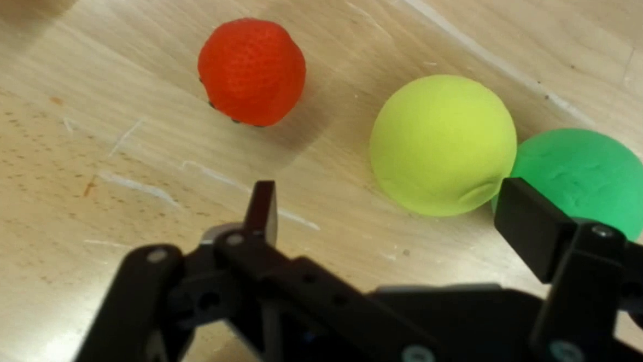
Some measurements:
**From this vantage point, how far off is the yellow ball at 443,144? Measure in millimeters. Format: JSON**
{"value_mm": 163}

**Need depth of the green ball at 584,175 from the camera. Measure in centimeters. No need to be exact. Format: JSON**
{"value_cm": 16}

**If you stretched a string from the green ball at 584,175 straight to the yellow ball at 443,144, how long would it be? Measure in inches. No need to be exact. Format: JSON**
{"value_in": 2}

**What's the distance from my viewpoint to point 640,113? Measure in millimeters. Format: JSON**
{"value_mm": 211}

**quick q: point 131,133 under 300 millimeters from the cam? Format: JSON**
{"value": true}

